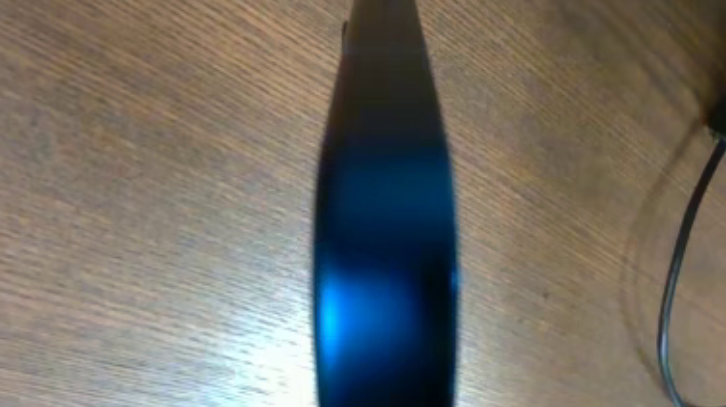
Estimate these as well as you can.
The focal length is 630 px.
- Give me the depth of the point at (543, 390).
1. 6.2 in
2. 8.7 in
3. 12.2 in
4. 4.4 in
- 3
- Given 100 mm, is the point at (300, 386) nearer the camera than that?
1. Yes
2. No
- 2
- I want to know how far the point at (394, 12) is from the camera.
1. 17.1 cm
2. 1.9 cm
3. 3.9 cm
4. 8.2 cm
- 4
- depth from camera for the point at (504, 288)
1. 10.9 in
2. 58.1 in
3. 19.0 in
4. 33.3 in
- 1
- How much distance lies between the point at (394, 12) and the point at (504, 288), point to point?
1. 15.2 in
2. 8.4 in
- 2
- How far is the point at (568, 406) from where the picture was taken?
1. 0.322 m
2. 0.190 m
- 1
